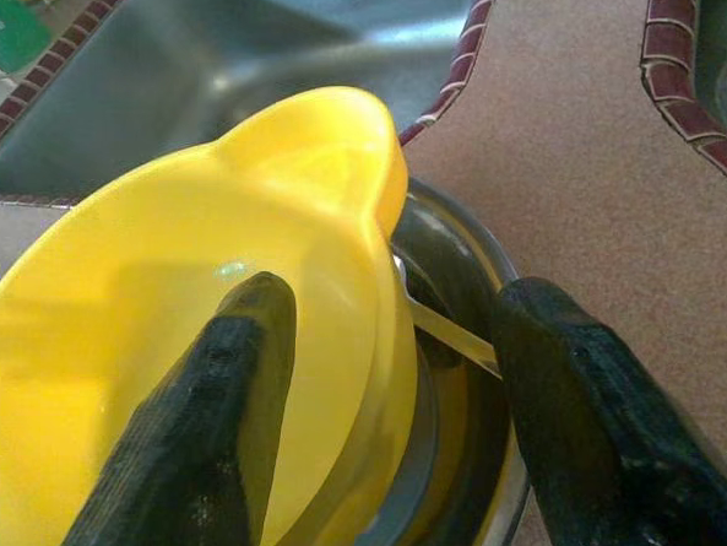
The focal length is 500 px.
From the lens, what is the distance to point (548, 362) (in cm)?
7.6

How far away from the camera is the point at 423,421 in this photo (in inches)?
5.03

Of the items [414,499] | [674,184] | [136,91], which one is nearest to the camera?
[414,499]

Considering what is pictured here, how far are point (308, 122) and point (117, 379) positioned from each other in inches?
4.05

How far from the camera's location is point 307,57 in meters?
0.524

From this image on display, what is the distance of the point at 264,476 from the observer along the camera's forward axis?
7.6 cm

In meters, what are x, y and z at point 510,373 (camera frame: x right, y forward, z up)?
(0.028, 0.093, -0.019)

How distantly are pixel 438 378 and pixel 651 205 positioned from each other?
0.255ft

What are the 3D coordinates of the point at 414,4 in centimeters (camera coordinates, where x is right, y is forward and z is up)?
(4.6, 44.5, 24.2)

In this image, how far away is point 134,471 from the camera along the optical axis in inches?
2.19

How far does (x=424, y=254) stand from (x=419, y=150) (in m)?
0.061

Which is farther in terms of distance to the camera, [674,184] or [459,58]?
[459,58]

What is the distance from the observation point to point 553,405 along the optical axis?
2.93 inches

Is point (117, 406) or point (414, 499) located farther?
point (117, 406)

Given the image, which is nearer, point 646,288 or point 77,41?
point 646,288

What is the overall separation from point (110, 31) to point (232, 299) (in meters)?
0.503

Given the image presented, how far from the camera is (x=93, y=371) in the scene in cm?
15.5

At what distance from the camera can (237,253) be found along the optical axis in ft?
0.508

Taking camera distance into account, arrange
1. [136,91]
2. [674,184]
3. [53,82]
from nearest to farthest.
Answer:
[674,184]
[53,82]
[136,91]

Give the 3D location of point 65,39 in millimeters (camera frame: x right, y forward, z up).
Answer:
(-276, 450, 216)

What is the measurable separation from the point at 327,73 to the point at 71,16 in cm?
25.2

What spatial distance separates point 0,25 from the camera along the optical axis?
42.3cm

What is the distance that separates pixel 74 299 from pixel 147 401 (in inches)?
4.11
